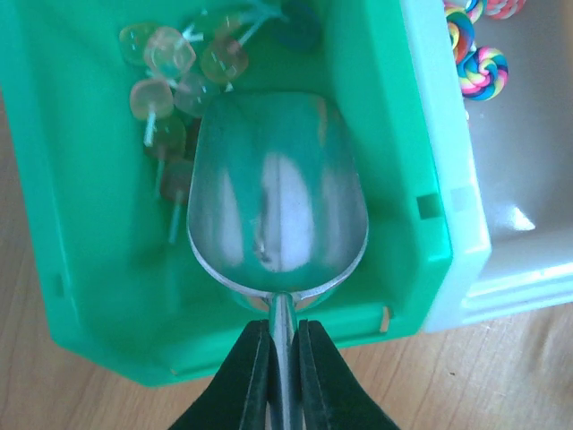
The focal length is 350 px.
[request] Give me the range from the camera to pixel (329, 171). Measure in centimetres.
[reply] 12.6
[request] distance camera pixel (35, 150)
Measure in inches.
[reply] 4.3
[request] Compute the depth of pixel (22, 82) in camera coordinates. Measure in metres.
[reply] 0.108
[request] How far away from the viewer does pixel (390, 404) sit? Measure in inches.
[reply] 7.1
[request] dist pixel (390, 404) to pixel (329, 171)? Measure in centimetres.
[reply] 13.2
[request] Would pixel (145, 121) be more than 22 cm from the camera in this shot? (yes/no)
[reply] no
